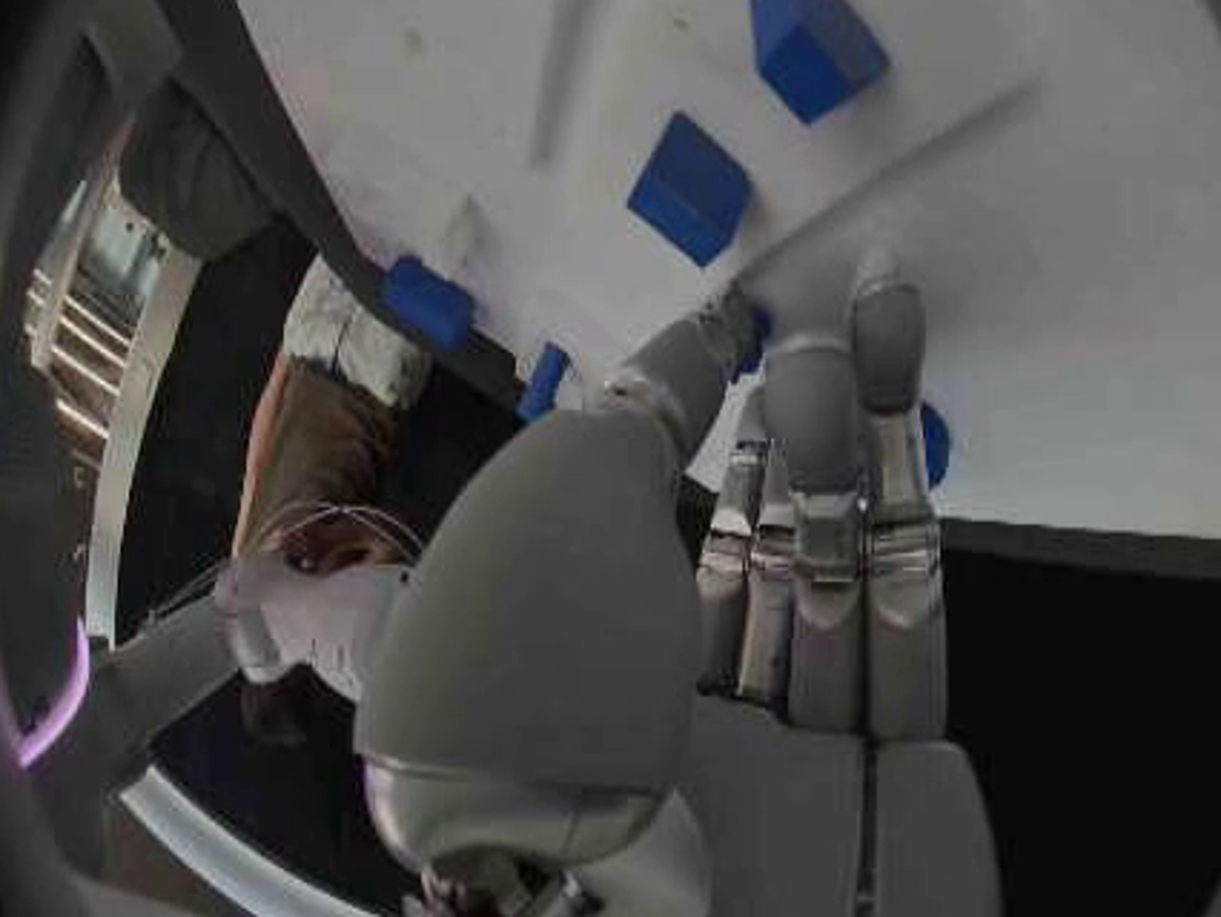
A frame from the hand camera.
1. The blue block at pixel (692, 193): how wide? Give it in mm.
19 mm
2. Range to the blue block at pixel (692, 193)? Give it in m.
0.067 m
